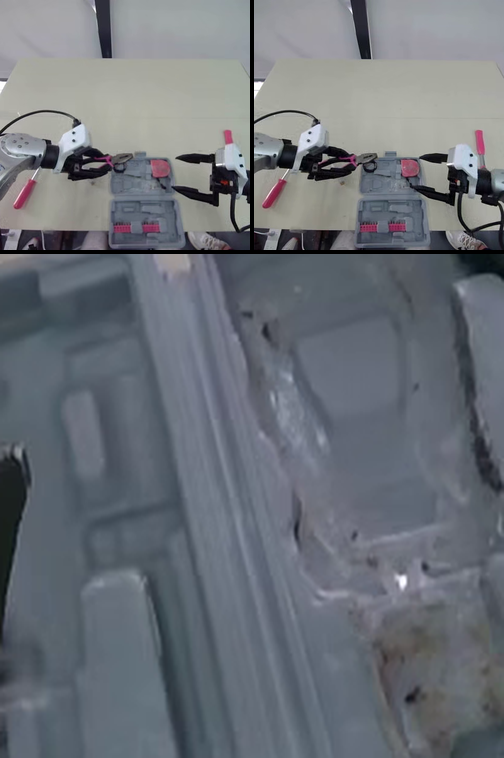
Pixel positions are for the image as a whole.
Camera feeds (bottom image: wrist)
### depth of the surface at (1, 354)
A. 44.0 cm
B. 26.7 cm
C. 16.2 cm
B

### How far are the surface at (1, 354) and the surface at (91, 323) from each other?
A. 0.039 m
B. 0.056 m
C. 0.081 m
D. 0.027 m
D

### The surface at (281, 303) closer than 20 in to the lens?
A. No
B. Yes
B

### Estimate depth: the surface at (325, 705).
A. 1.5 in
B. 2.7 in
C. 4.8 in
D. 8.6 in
D

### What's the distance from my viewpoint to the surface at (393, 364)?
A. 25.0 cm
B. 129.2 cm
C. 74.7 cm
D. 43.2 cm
A

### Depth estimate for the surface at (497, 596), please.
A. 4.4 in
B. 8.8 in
B

